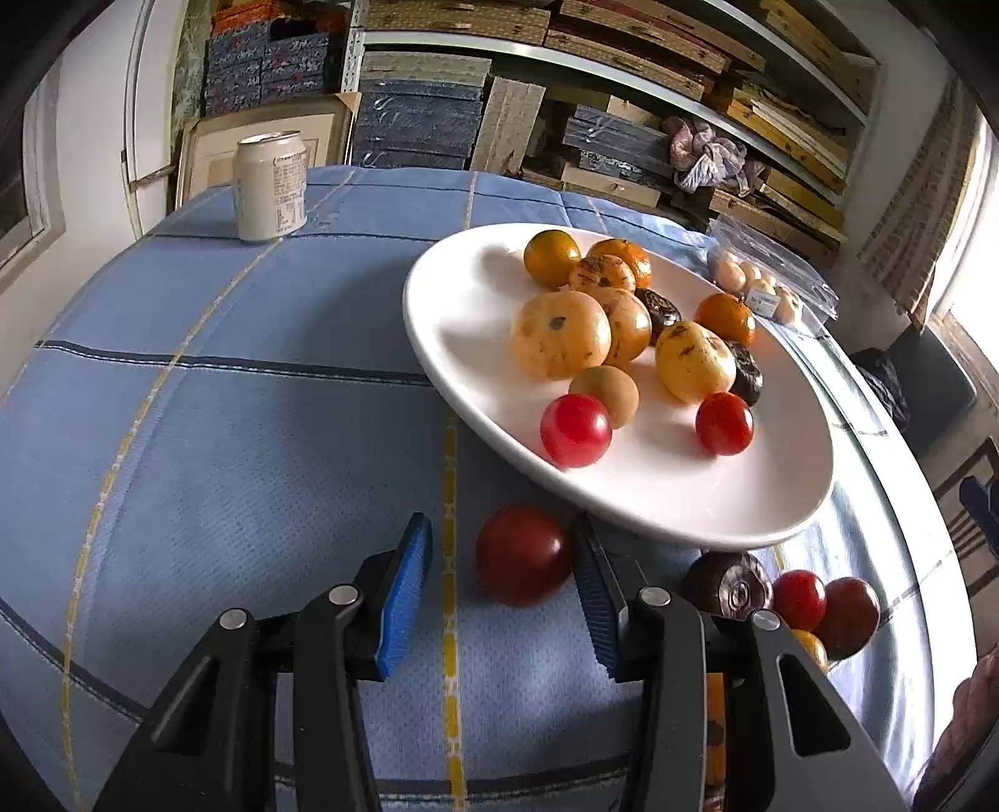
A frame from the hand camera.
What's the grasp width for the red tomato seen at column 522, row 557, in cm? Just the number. 2.8
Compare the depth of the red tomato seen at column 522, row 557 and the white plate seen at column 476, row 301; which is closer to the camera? red tomato
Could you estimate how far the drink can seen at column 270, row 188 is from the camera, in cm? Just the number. 21.0
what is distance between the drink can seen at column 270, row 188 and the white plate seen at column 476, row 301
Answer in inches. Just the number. 7.6
